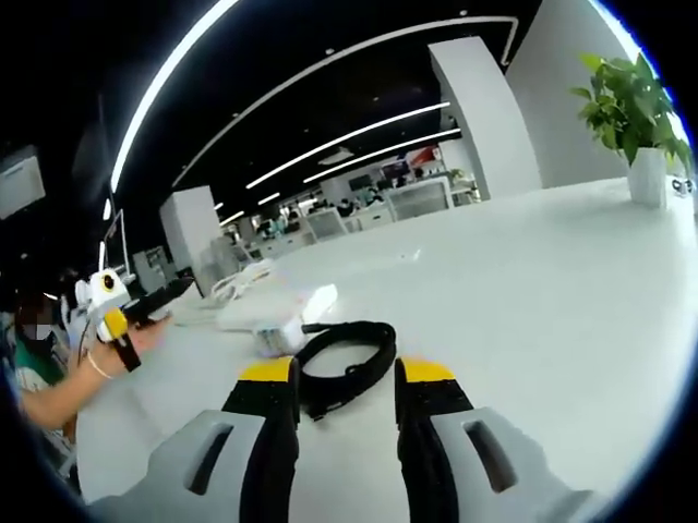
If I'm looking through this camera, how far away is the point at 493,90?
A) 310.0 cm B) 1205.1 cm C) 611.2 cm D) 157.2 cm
D) 157.2 cm
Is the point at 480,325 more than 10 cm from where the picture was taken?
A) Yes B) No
A) Yes
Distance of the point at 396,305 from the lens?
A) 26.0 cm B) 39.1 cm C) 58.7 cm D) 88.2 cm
A) 26.0 cm
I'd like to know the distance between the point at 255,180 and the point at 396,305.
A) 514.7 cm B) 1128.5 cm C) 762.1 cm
A) 514.7 cm
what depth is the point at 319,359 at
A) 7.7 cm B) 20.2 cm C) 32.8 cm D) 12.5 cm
B) 20.2 cm
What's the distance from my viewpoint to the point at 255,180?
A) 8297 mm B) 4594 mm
B) 4594 mm
